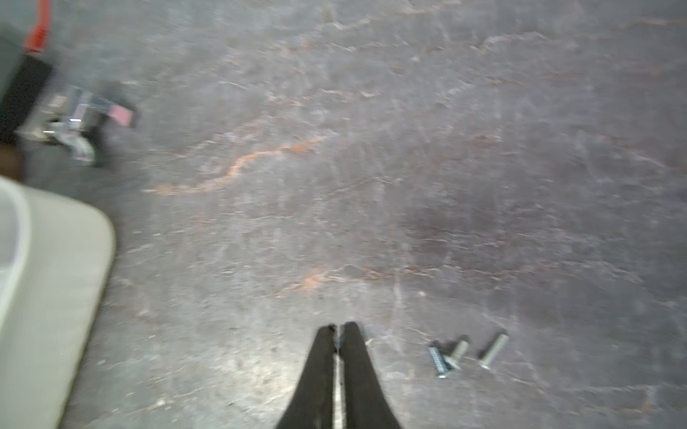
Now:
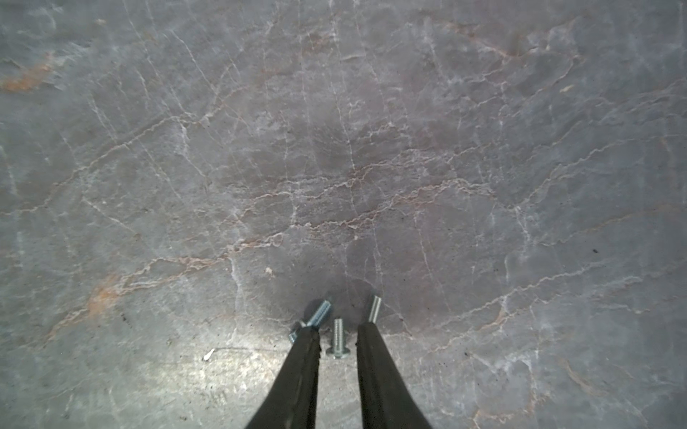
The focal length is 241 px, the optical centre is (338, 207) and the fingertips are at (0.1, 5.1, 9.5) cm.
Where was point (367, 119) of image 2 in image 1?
[518, 199]
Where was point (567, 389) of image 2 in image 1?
out of view
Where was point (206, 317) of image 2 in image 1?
[372, 314]
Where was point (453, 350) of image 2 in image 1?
[584, 420]
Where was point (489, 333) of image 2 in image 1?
[630, 419]
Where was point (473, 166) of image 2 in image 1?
[619, 253]
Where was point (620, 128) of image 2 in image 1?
out of view
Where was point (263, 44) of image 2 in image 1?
[444, 139]
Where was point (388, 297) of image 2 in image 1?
[521, 346]
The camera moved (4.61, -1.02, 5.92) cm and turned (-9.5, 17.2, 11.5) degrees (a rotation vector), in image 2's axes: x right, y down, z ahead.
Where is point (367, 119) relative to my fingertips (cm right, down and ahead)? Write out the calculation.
Same point in image 1: (518, 199)
Lens distortion: small
Corrected for the turn = (518, 199) rotated by (9.5, -17.2, -11.5) degrees = (419, 138)
Parallax in x = 419 − 367 = 52 px
Pixels from centre = 419 − 338 = 81 px
Depth = (focal length × move right − pixels from centre × move ahead) / parallax = (241 × 4.61 − 81 × 5.92) / 52 = (1111.01 − 479.52) / 52 = 631.49 / 52 = 12.1 cm
Right of the camera ≈ 1.5 cm
Down from the camera ≈ -4.2 cm
Offset = (right, down, depth) − fingertips = (1.5, -4.2, 12.1) − (0.1, 5.1, 9.5) = (1.4, -9.3, 2.6) cm
Would closing now pinch that exact spot? no
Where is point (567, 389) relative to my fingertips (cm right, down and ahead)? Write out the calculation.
Same point in image 1: out of view, so can't triangulate
Estimated depth ≈ 12.8 cm
Right of the camera ≈ 12.3 cm
Down from the camera ≈ 9.1 cm
Offset = (right, down, depth) − fingertips = (12.3, 9.1, 12.8) − (0.1, 5.1, 9.5) = (12.2, 4.0, 3.3) cm
Would closing now pinch that exact spot? no
